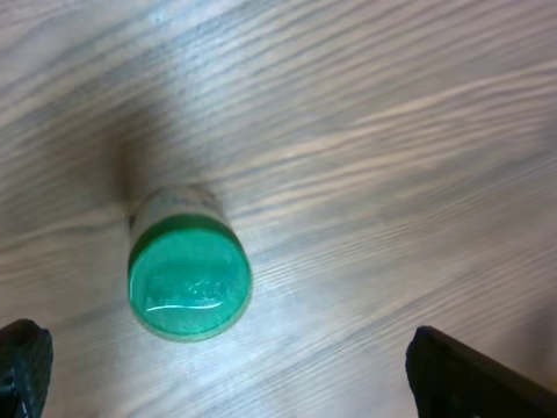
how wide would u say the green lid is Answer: approximately 0.062 metres
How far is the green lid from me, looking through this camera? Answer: approximately 0.193 metres
